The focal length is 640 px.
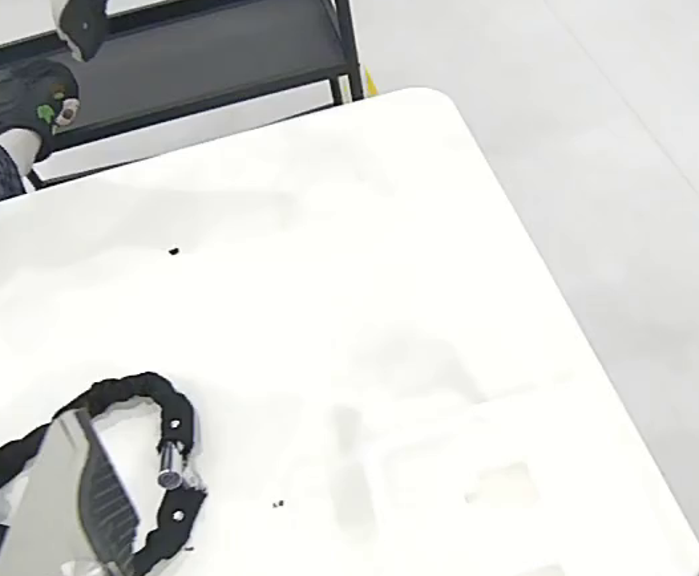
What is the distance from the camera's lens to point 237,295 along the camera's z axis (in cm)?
66.8

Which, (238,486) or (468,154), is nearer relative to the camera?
(238,486)

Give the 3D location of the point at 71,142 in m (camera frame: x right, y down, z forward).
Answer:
(-0.485, -0.249, 1.204)

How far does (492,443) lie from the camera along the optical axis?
0.491 m

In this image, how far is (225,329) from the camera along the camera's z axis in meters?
0.644

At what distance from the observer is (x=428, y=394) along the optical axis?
563 mm

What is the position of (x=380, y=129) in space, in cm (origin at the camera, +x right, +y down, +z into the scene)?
(3.4, -18.7, 78.3)

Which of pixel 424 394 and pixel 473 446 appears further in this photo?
pixel 424 394

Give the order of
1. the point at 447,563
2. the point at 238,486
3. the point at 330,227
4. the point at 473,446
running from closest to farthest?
1. the point at 447,563
2. the point at 473,446
3. the point at 238,486
4. the point at 330,227

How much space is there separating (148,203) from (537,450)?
521 millimetres

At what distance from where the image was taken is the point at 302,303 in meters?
0.648

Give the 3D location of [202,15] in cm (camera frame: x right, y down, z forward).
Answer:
(-30.2, -55.6, 141.8)

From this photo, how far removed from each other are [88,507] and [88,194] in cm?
75.0

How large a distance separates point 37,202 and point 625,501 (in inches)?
28.20

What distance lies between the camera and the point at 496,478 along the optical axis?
47.6 cm

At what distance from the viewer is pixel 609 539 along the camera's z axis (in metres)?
0.431

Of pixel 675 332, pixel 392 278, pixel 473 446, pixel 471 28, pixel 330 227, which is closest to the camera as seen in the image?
pixel 473 446

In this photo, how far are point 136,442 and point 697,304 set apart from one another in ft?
3.704

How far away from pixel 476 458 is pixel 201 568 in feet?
0.787

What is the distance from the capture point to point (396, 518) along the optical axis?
502mm

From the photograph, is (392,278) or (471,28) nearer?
(392,278)

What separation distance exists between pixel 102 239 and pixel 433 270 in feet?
1.208

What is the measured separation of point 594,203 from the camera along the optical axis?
144.7 cm
